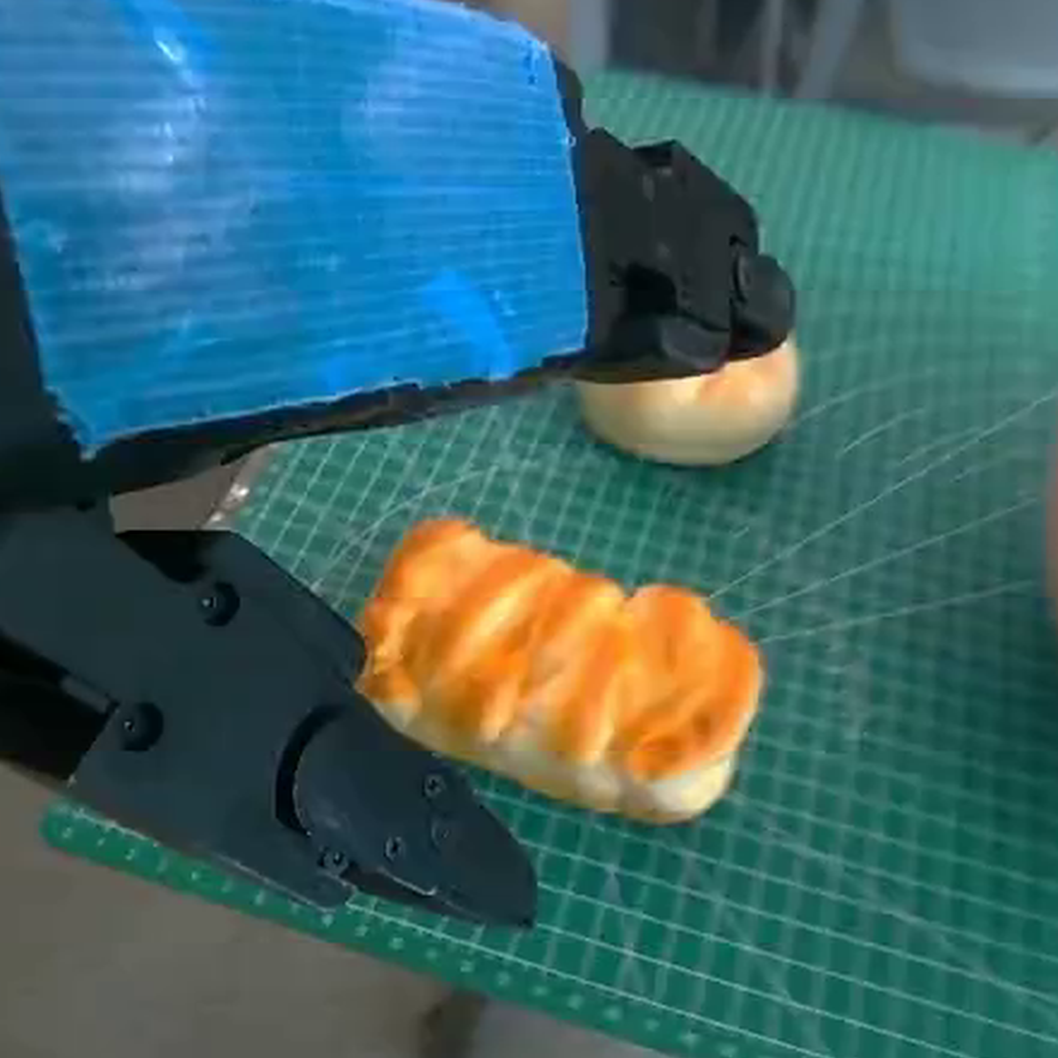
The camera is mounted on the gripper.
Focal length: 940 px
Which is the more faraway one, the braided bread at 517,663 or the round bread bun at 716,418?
I'd go with the round bread bun.
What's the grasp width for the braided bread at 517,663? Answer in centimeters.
Best guess: 5.6 cm.
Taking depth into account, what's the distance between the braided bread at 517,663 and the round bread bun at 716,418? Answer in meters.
Looks like 0.112 m.
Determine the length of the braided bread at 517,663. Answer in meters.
Roughly 0.105 m at its longest.
